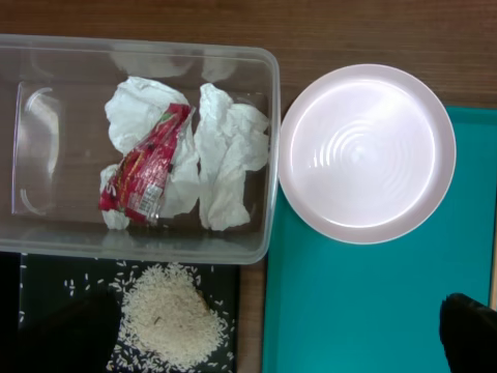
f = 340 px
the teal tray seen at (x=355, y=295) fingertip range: 0.310 m.
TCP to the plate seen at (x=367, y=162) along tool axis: 0.276 m.
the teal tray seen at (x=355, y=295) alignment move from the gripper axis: 0.084 m to the right; 0.205 m down.
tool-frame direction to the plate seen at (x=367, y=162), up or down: Down.
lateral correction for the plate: 0.094 m to the right.
